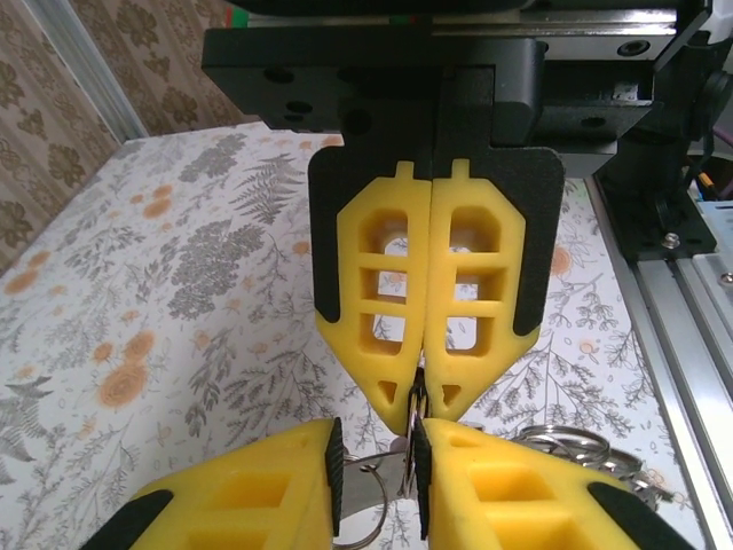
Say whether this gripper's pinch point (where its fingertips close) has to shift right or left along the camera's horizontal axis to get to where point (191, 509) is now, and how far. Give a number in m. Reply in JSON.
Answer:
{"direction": "left", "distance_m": 0.026}

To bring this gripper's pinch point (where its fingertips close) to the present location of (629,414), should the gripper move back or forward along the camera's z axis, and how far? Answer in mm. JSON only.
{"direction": "forward", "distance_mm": 202}

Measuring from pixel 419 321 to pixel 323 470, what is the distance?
0.038 m

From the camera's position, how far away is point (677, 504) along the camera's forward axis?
0.839 ft

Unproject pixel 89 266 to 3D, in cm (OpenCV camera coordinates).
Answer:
(-34.2, -1.1, 54.0)

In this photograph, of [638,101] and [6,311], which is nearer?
[638,101]

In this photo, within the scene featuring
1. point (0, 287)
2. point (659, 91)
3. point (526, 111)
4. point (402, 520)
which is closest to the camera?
point (526, 111)

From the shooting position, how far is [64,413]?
1.286ft

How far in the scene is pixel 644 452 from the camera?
0.278 meters

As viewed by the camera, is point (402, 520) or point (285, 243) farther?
point (285, 243)

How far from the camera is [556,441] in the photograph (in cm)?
28.4

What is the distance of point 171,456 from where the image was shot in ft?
1.121

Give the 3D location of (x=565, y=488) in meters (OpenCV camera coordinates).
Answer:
(0.028, 0.030, 0.063)

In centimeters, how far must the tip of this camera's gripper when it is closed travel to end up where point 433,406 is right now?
1.7

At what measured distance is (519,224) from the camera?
0.093 metres

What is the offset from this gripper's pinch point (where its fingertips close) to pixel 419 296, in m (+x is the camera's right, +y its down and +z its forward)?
(0.009, -0.030, 0.004)

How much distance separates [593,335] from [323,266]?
1.000ft

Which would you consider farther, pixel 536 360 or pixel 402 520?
pixel 536 360

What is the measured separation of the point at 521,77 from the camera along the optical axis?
0.087 meters

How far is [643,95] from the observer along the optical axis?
0.343 feet

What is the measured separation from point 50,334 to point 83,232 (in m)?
0.184

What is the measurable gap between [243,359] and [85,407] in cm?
14.7

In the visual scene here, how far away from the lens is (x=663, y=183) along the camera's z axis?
0.400 meters

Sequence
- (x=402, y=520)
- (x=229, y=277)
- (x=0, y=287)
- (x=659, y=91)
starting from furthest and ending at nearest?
(x=0, y=287) > (x=229, y=277) > (x=659, y=91) > (x=402, y=520)

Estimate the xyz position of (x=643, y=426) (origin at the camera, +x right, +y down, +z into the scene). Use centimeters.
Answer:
(17.8, 9.9, 28.8)

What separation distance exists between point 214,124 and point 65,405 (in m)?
0.566

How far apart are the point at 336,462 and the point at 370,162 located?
0.204 feet
